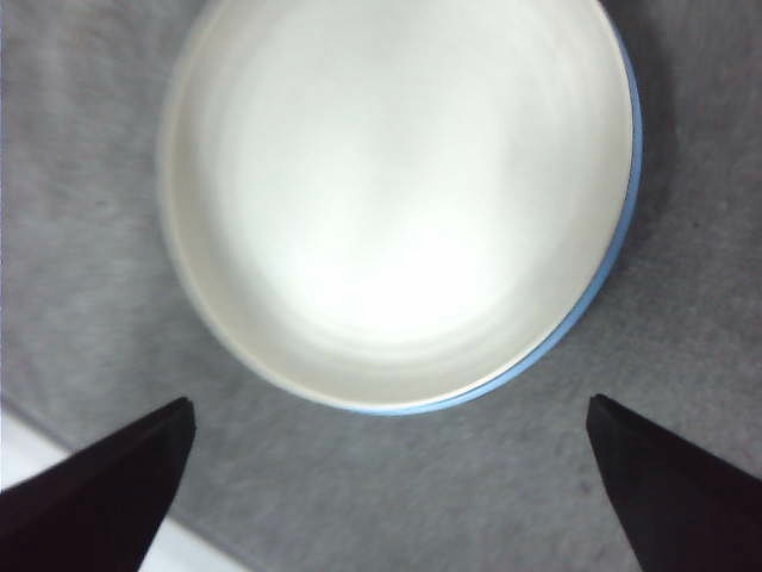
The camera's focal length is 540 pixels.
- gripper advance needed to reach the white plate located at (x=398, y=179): 14 centimeters
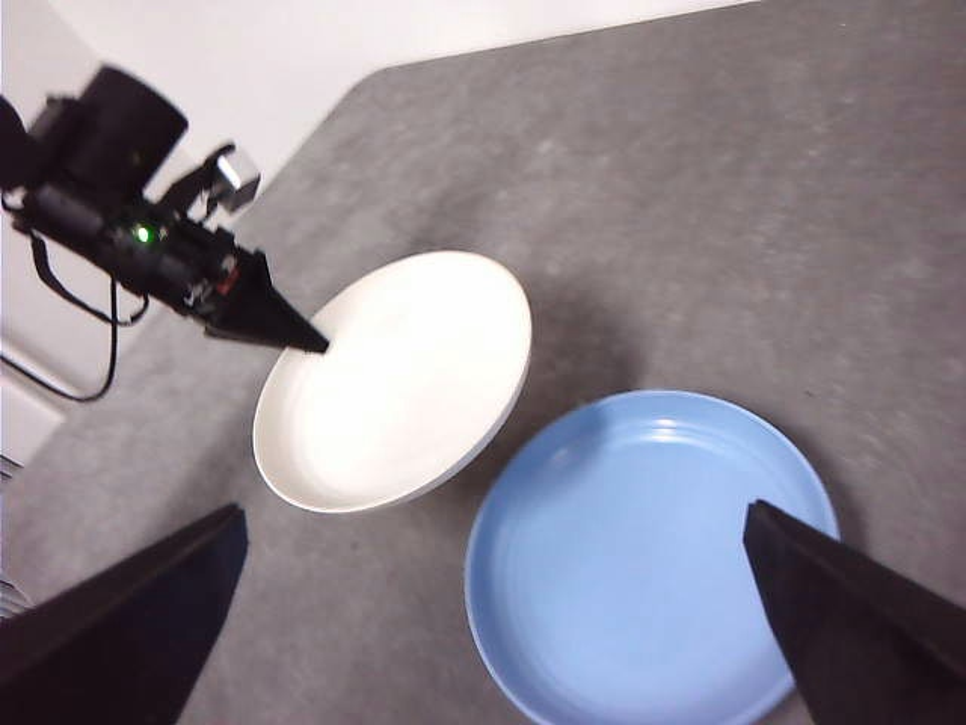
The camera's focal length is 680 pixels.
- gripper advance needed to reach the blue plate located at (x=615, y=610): 19 centimeters
